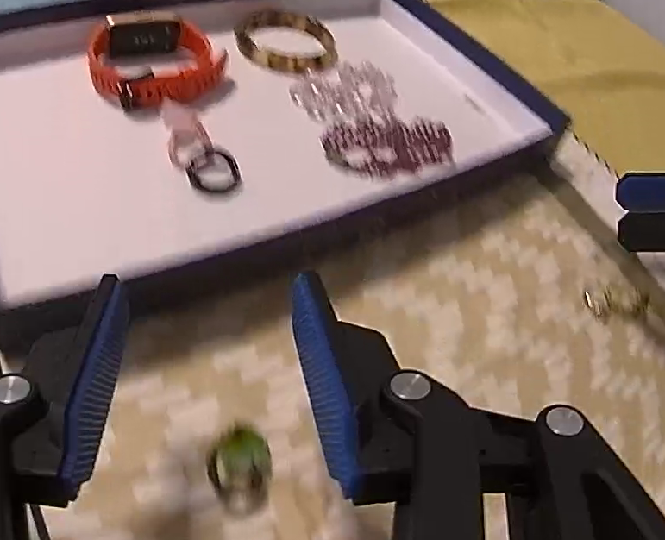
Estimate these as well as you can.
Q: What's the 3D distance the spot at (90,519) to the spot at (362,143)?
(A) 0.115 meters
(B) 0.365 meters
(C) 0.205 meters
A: (C) 0.205 meters
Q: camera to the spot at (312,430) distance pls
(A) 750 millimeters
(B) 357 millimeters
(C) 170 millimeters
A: (C) 170 millimeters
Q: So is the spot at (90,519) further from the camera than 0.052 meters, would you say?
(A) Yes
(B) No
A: (A) Yes
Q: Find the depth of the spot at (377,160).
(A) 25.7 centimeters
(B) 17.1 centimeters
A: (A) 25.7 centimeters
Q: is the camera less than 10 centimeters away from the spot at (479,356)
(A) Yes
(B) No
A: (B) No
